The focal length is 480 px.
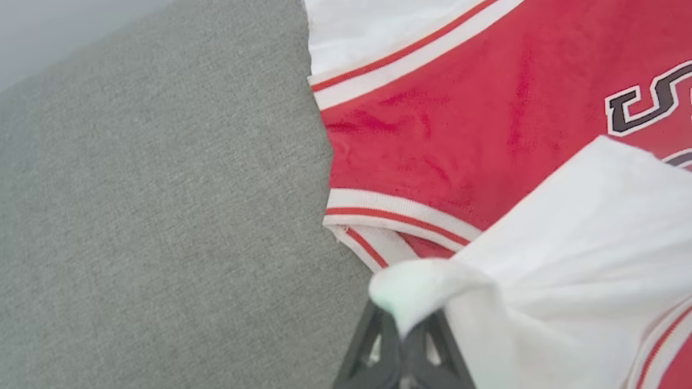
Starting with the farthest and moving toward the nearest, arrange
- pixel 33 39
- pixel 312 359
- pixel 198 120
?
pixel 33 39 > pixel 198 120 > pixel 312 359

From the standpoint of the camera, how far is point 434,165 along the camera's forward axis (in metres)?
0.248

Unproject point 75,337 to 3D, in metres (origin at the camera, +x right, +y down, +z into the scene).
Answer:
(-0.147, 0.078, 0.272)

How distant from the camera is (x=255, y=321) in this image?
0.800 feet

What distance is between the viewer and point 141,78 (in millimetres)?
344

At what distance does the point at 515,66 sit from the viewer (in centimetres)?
25.9

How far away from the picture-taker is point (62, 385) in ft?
0.861

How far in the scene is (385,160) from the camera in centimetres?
25.8

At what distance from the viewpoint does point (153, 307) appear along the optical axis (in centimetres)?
26.4

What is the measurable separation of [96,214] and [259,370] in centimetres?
14.7

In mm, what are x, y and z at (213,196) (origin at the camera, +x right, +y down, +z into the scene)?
(-75, 2, 283)

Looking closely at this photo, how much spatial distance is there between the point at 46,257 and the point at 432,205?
23.2cm

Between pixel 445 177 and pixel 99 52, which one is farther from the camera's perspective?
pixel 99 52

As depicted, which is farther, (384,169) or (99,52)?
(99,52)

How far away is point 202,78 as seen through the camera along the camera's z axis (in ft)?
1.069

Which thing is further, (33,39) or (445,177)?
(33,39)

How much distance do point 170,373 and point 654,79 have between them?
0.292m

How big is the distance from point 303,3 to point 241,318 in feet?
0.688

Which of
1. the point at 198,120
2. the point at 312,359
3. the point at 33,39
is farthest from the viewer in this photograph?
the point at 33,39

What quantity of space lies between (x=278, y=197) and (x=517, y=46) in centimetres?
15.8

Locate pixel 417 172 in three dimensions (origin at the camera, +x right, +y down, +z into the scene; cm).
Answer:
(3.7, -1.1, 24.9)

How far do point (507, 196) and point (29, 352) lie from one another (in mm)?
273

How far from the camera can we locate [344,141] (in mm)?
271
